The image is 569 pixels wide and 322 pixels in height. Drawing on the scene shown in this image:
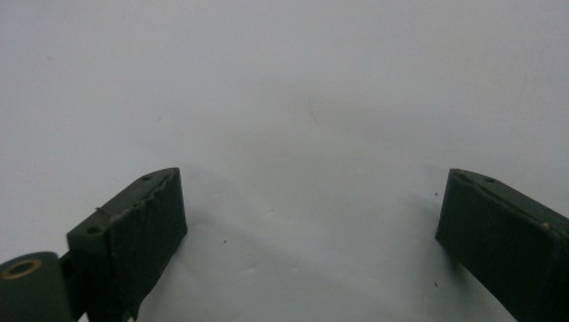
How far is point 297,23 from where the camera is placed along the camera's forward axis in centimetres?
15.4

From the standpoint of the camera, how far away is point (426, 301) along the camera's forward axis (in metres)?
0.113

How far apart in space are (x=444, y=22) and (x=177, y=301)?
18.3 cm

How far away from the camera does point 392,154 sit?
0.433 feet

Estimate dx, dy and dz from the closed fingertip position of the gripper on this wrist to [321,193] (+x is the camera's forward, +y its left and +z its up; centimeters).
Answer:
(1.4, -0.7, -0.8)

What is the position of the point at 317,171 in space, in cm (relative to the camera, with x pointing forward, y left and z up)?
(13.0, -1.5, -0.5)

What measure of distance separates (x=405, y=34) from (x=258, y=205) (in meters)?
0.115

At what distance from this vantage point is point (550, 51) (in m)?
0.145

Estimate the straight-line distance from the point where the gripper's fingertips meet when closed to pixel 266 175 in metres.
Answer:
0.025

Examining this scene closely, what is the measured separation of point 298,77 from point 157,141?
0.075m

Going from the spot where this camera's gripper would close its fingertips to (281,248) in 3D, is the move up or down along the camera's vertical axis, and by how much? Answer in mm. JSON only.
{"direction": "down", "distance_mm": 30}

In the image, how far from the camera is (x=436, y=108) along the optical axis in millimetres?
138

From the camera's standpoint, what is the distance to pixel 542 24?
149 millimetres

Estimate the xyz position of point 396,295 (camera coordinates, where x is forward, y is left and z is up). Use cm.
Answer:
(11.4, -4.4, -5.3)

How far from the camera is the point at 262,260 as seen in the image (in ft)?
0.390

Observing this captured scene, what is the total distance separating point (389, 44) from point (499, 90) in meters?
0.057

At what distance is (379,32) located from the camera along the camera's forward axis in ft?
0.495

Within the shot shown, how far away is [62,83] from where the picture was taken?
14.6 cm

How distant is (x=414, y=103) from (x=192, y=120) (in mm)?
106

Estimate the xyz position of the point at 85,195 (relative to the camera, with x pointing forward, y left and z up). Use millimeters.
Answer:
(130, 89, -16)

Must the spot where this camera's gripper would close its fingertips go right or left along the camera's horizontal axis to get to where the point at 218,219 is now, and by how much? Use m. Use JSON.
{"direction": "left", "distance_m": 0.037}

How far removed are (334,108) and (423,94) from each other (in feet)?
0.143
